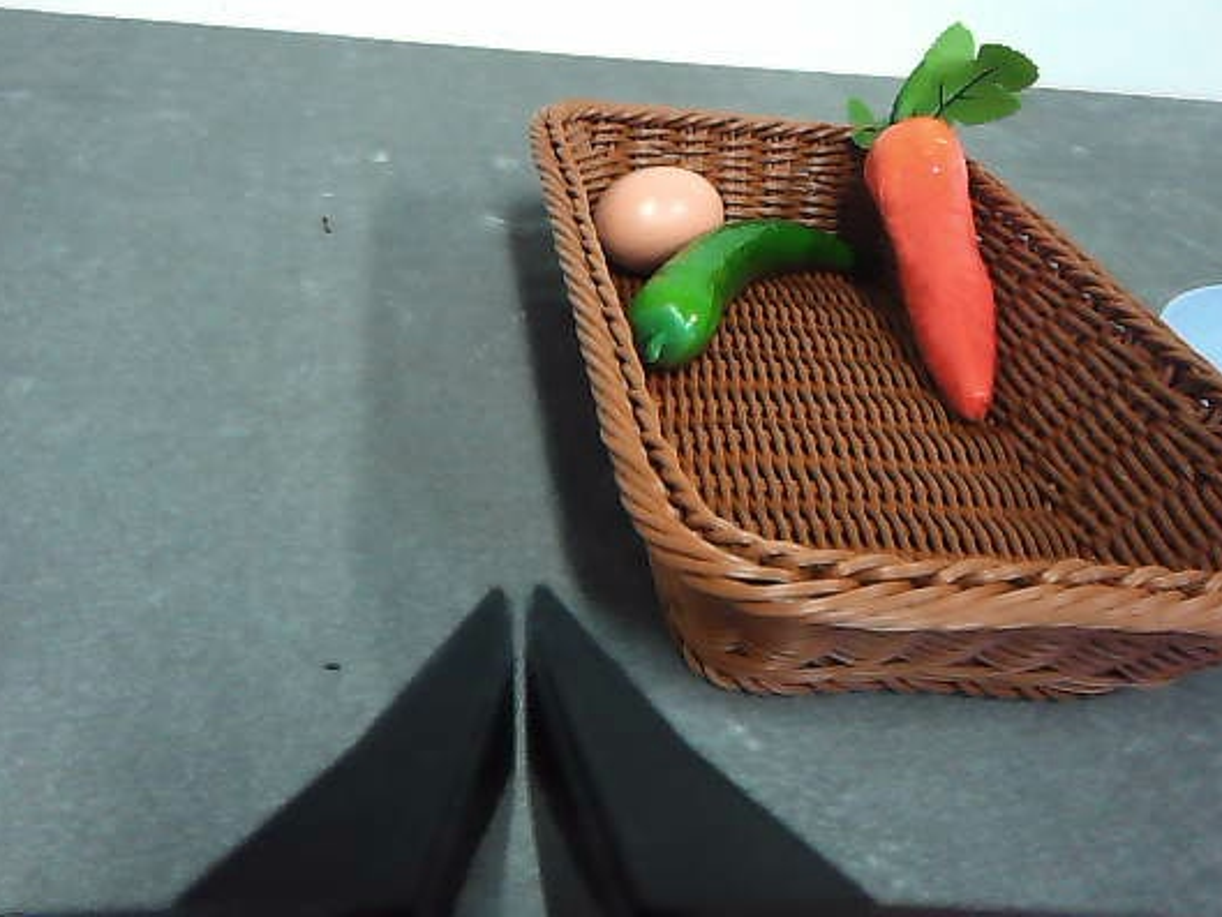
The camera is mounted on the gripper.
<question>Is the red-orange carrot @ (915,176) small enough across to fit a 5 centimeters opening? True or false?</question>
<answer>True</answer>
